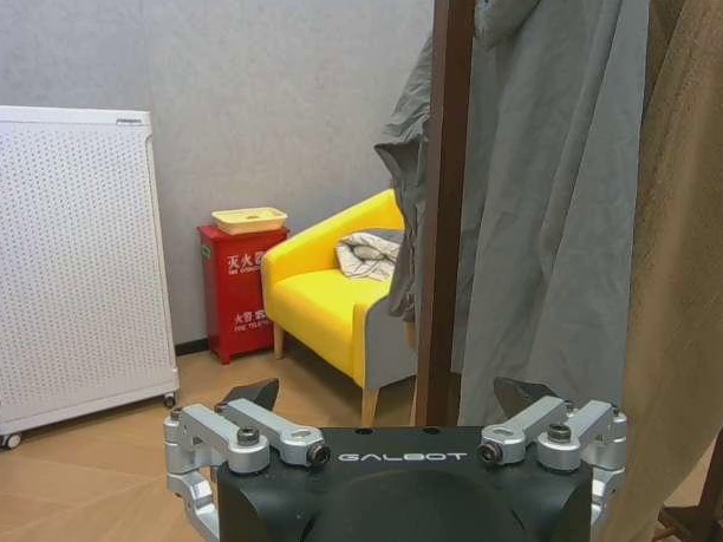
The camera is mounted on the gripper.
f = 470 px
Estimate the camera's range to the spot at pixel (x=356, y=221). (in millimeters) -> Roughly 2098 mm.
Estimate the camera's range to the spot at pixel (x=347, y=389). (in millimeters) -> Roughly 1865 mm.
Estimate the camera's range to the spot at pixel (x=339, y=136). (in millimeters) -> Roughly 2285 mm.
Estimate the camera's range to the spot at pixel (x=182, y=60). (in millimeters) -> Roughly 1832 mm.
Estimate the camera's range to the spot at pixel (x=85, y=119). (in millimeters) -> Roughly 1360 mm.
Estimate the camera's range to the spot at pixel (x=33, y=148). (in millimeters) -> Roughly 1307 mm.
